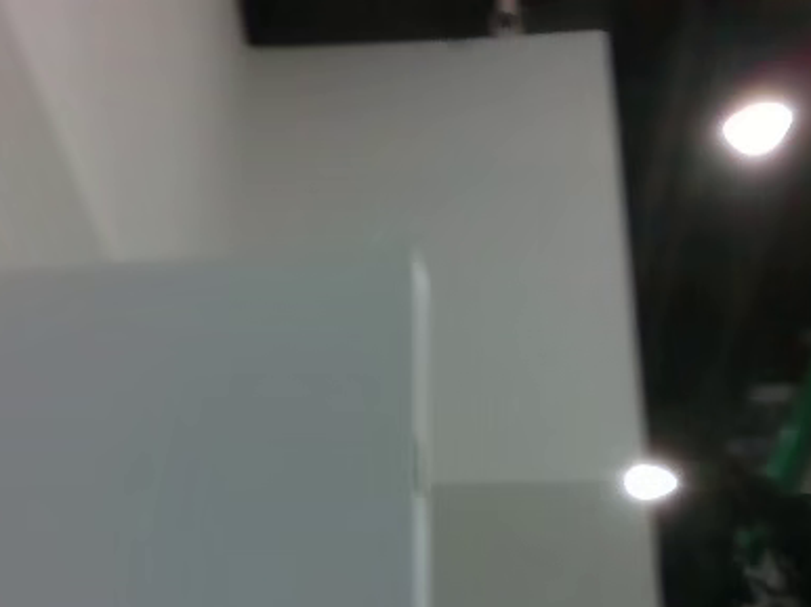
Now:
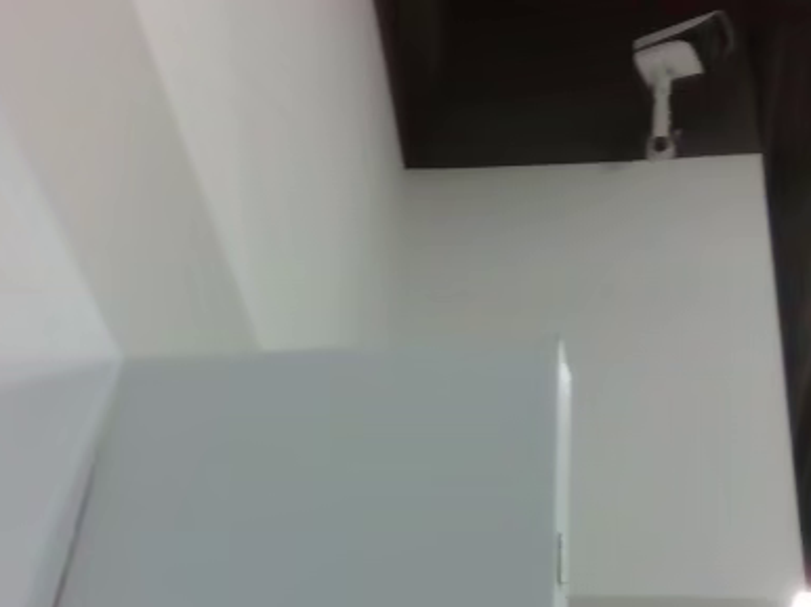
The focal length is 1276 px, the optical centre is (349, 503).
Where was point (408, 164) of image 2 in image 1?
[252, 41]
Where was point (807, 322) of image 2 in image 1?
[649, 198]
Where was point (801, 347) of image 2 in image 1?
[643, 223]
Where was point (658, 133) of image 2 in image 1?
[504, 8]
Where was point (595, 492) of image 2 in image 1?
[449, 381]
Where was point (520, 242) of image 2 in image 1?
[368, 123]
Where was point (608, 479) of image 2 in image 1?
[461, 368]
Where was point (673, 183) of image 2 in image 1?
[519, 63]
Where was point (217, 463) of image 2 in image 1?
[68, 381]
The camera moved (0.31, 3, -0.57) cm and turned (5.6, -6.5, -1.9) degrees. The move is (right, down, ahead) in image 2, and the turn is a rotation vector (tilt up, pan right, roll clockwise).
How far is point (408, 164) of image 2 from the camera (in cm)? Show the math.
In image 1: (252, 41)
Lens distortion: small
With the camera's turn undone = (252, 41) rotated by (-5.6, 6.5, 1.9) degrees = (411, 178)
Shift in y = 178 - 164 = 14 px
Pixels from centre = 178 - 503 = -325 px
Depth = (focal length × move down - pixels from centre × move ahead) / shift = (1276 × 3 - (-325) × (-0.57)) / 14 = (3828 - 185.25) / 14 = 3642.75 / 14 = 260.2 cm
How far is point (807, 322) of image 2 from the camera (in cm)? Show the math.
In image 1: (649, 198)
Lens distortion: small
With the camera's turn undone = (649, 198) rotated by (-5.6, 6.5, 1.9) degrees = (808, 332)
Shift in y = 332 - 322 = 10 px
Pixels from centre = 332 - 503 = -171 px
Depth = (focal length × move down - pixels from centre × move ahead) / shift = (1276 × 3 - (-171) × (-0.57)) / 10 = (3828 - 97.47) / 10 = 3730.53 / 10 = 373.1 cm
